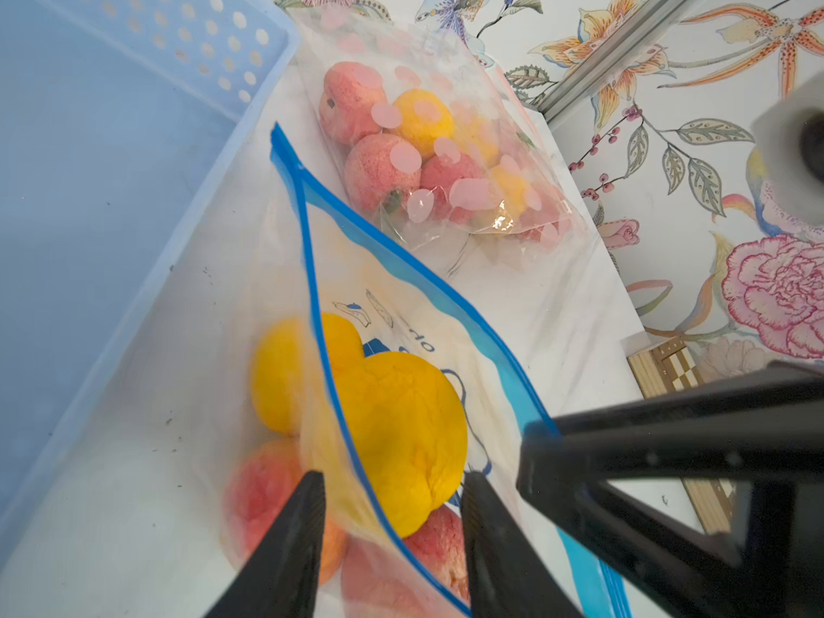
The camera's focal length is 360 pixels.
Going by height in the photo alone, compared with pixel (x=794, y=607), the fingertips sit higher.
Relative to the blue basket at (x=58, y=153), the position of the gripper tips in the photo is lower.
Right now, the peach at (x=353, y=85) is 282 millimeters from the gripper tips.
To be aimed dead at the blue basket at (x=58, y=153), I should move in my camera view up.
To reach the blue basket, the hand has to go left.
